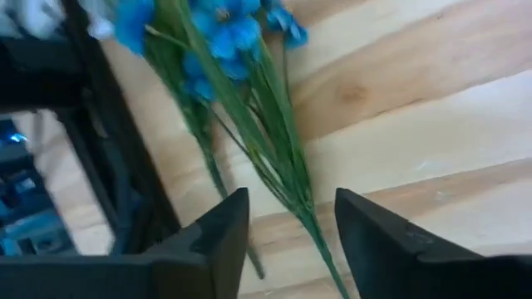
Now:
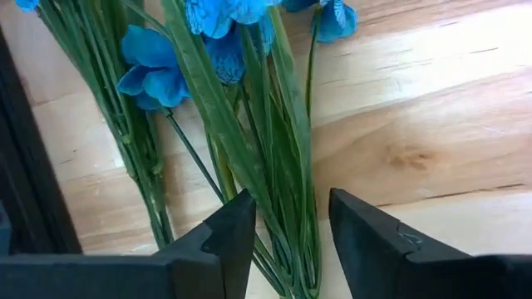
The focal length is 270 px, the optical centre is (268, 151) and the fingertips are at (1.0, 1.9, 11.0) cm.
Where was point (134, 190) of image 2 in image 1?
[193, 142]
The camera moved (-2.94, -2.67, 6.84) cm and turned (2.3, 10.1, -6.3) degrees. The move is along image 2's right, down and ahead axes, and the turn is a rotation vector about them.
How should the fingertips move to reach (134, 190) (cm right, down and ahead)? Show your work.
Match in image 1: (193, 142)
Lens distortion: small
Without the rotation = (193, 142) rotated by (-2.3, -10.1, 6.3) degrees = (140, 141)
Parallax in y = 141 - 190 = -49 px
Pixels from centre = 141 - 151 = -10 px
Depth = (focal length * move down - pixels from centre * move ahead) / parallax = (270 * (-2.67) - (-10) * 6.84) / (-49) = (-720.9 - (-68.4)) / (-49) = -652.5 / (-49) = 13.3 cm
Right of the camera = (x - centre x) * depth / focal length = (134 - 268) * 13.3 / 270 = -6.6 cm
Down from the camera = (y - centre y) * depth / focal length = (190 - 151) * 13.3 / 270 = 1.9 cm
From the fingertips = (right, down, depth) - fingertips = (-6.6, 1.9, 13.3) - (1.0, 1.9, 11.0) = (-7.6, 0.0, 2.3) cm
If I closed now, would that point be between the fingertips? no
